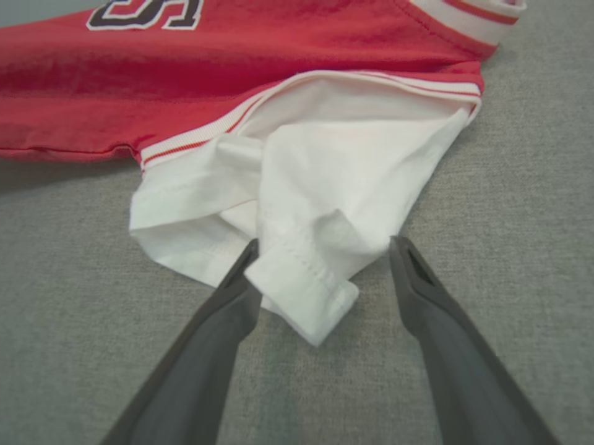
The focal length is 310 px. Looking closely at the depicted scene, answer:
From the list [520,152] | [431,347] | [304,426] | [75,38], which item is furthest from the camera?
[75,38]

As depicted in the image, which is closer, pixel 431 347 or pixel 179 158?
pixel 431 347

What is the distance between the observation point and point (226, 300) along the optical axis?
82 mm

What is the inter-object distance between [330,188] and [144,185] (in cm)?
7.4

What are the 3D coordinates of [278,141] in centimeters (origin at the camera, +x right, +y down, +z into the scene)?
(-0.7, -3.2, 12.1)

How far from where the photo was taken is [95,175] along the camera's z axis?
18.4 centimetres

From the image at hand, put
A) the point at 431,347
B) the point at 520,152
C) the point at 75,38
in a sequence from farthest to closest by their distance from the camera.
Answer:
1. the point at 75,38
2. the point at 520,152
3. the point at 431,347

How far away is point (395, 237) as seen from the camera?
10.1 centimetres

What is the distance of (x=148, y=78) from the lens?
162 mm

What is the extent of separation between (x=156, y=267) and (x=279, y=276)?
0.272ft

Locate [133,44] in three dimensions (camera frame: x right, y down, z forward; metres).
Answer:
(-0.081, -0.089, 0.153)

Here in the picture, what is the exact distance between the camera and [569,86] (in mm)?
134

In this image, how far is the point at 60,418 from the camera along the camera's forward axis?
4.88 inches

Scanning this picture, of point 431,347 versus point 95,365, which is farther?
point 95,365

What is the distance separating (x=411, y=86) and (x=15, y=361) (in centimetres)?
21.7

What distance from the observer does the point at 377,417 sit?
0.094 m

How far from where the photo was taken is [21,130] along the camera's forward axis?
0.542ft

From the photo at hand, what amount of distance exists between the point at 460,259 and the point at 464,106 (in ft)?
0.214

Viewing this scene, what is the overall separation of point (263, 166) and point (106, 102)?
0.394ft

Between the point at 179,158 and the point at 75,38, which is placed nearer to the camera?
the point at 179,158

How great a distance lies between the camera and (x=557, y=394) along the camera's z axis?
8.3 cm

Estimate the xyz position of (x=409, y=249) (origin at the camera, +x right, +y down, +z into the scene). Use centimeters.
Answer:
(3.6, 0.9, 9.6)

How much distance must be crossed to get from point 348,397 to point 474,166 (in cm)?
10.3
